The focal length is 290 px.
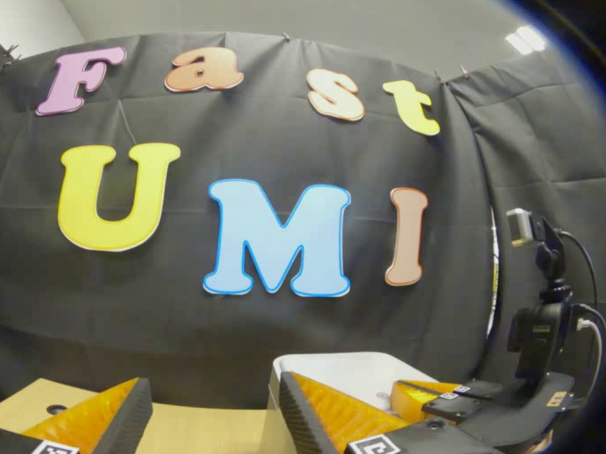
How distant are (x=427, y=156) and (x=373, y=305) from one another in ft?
1.99

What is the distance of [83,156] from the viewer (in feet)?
2.06

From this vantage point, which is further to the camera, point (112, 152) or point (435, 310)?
point (435, 310)

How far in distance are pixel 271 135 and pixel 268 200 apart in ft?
0.76

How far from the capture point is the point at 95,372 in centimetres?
55.4

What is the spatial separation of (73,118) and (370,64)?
3.624 feet

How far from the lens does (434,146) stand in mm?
954

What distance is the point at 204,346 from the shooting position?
0.66 metres

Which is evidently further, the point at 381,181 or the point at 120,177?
the point at 381,181

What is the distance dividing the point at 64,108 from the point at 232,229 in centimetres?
77.4

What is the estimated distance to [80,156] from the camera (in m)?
0.62

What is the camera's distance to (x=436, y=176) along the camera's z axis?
0.94 metres

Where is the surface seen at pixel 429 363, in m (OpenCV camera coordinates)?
(0.495, 0.507, 0.841)

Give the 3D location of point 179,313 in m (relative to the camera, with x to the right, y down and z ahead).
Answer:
(-0.306, 0.253, 0.647)

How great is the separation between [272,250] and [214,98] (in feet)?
1.83

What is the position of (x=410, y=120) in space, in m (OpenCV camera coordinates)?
(0.443, -0.453, 0.978)

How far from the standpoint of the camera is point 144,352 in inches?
23.99

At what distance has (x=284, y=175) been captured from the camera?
2.639 ft

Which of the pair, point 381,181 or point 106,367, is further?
point 381,181

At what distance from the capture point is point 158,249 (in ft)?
2.14

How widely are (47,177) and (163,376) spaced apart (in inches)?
30.25
